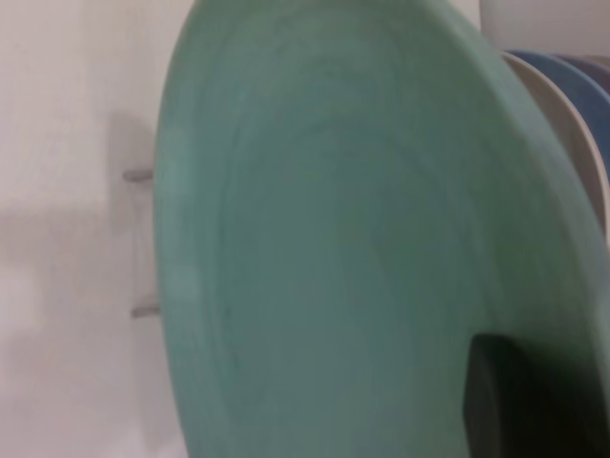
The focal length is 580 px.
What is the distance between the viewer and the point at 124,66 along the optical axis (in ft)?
1.197

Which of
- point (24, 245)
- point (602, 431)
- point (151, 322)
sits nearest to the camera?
point (602, 431)

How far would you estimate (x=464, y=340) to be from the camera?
14.5cm

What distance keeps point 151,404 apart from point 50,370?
0.222ft

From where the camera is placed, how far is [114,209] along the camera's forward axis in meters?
0.365

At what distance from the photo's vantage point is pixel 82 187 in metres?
0.356

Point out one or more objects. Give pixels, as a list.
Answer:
- plate (343, 248)

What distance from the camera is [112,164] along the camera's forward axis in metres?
0.364

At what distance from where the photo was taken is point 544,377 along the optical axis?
0.111 meters

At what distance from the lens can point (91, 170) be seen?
35.8 cm

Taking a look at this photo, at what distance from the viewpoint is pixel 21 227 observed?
341 mm

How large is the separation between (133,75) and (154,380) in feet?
0.645

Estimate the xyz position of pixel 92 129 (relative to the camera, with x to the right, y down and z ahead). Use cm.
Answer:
(-12.7, -6.4, 35.7)

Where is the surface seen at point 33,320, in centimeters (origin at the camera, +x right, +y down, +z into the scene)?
(-15.7, 5.1, 34.7)

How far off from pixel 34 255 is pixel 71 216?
0.102 feet

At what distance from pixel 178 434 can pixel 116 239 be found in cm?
13.8

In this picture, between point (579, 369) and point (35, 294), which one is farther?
point (35, 294)

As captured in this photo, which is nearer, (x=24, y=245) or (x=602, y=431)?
(x=602, y=431)
